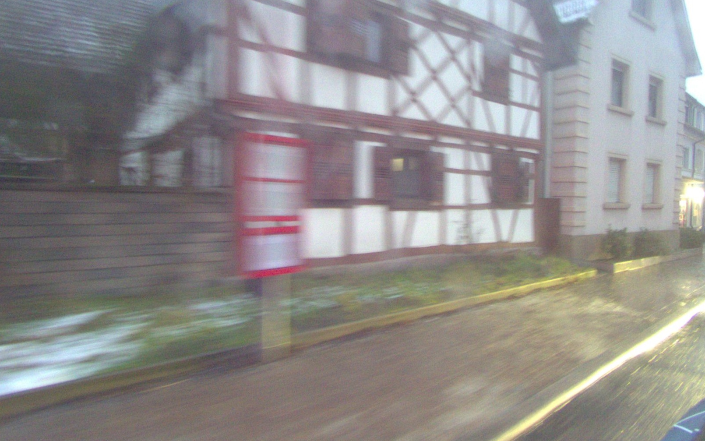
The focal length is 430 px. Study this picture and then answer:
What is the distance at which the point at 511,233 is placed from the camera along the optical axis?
10.0 metres

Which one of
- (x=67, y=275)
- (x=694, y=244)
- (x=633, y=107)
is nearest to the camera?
(x=67, y=275)

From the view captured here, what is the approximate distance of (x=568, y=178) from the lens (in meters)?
11.5

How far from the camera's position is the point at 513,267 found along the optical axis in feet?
27.7

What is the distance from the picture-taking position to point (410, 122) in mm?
7974

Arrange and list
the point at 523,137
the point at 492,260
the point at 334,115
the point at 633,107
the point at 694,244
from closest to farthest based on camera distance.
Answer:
1. the point at 334,115
2. the point at 492,260
3. the point at 523,137
4. the point at 633,107
5. the point at 694,244

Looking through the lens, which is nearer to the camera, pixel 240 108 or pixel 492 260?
pixel 240 108

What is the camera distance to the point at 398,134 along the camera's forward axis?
794cm

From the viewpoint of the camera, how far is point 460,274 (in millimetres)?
7761

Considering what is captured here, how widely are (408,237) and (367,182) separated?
1.33 m

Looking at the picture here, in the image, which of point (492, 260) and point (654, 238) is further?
point (654, 238)

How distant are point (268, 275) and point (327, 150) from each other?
2.12m

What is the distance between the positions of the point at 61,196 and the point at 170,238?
4.34 ft

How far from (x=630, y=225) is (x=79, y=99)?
46.4 feet

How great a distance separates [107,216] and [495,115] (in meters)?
7.71

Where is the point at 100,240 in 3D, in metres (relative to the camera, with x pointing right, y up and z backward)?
(-3.11, -0.24, -5.26)

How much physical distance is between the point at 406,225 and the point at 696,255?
1295cm

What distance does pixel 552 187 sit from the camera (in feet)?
38.7

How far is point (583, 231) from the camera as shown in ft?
38.0

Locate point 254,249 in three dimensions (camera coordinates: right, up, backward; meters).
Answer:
(-0.85, -0.24, -3.74)

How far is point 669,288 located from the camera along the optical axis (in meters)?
8.75

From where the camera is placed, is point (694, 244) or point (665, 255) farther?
point (694, 244)

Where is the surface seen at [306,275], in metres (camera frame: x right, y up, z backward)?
(-0.69, -0.80, -6.58)
